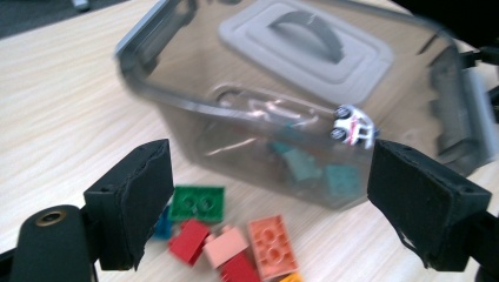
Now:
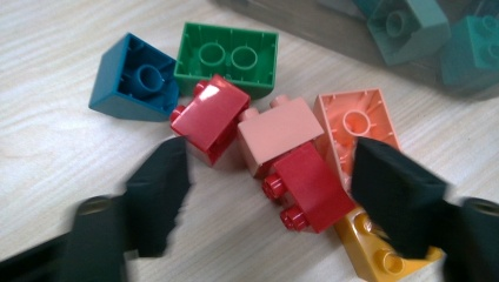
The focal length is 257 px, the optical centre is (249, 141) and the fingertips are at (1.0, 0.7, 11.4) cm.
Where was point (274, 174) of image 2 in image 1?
[224, 271]
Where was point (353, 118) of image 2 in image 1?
[267, 232]
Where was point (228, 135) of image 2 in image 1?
[199, 251]
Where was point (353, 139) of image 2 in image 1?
[268, 244]
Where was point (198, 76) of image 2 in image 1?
[182, 218]
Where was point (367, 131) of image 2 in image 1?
[276, 239]
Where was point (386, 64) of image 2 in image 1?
[290, 192]
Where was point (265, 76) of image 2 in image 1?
[219, 212]
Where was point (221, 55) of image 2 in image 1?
[194, 202]
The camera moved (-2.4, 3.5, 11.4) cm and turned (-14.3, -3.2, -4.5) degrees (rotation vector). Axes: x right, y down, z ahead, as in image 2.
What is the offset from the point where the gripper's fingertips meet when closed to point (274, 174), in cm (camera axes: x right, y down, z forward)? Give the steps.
In image 1: (224, 271)
Lens distortion: small
Corrected for the turn = (224, 271) rotated by (14.3, 3.2, 4.5) degrees = (233, 196)
Parallax in x = 233 - 274 = -41 px
Pixels from centre = 233 - 249 = -16 px
Depth = (focal length × move right - pixels from centre × move ahead) / parallax = (257 × (-2.4) - (-16) × 11.4) / (-41) = (-616.8 - (-182.4)) / (-41) = -434.4 / (-41) = 10.6 cm
Right of the camera = (x - centre x) × depth / focal length = (274 - 249) × 10.6 / 257 = 1.0 cm
Down from the camera = (y - centre y) × depth / focal length = (174 - 141) × 10.6 / 257 = 1.4 cm
Offset = (right, down, depth) - fingertips = (1.0, 1.4, 10.6) - (1.0, 0.7, 11.4) = (0.0, 0.7, -0.8) cm
Between the fingers? yes
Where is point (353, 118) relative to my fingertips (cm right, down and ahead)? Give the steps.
In image 1: (267, 232)
Lens distortion: small
Corrected for the turn = (267, 232) rotated by (14.3, 3.2, 4.5) degrees = (276, 166)
Parallax in x = 276 - 353 = -77 px
Pixels from centre = 276 - 249 = 27 px
Depth = (focal length × move right - pixels from centre × move ahead) / parallax = (257 × (-2.4) - 27 × 11.4) / (-77) = (-616.8 - 307.8) / (-77) = -924.6 / (-77) = 12.0 cm
Right of the camera = (x - centre x) × depth / focal length = (353 - 249) × 12.0 / 257 = 4.9 cm
Down from the camera = (y - centre y) × depth / focal length = (118 - 141) × 12.0 / 257 = -1.1 cm
Offset = (right, down, depth) - fingertips = (4.9, -1.1, 12.0) - (1.0, 0.7, 11.4) = (3.9, -1.8, 0.6) cm
Between the fingers? maybe
